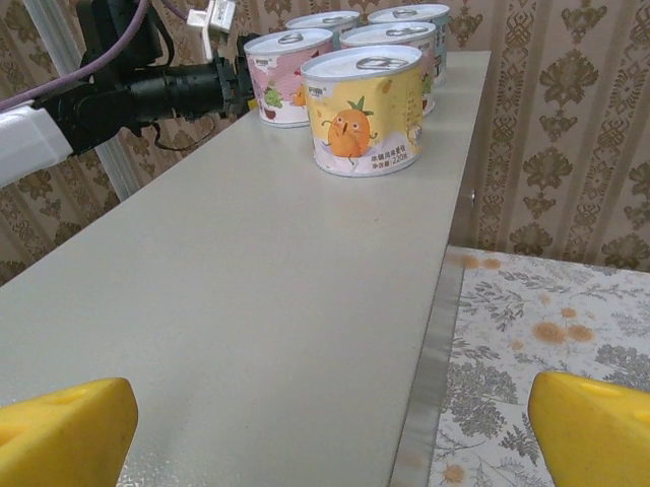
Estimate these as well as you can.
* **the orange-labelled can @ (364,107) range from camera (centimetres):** 22
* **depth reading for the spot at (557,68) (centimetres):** 53
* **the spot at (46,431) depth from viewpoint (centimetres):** 7
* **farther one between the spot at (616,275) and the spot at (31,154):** spot at (616,275)
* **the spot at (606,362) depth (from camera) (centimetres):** 51
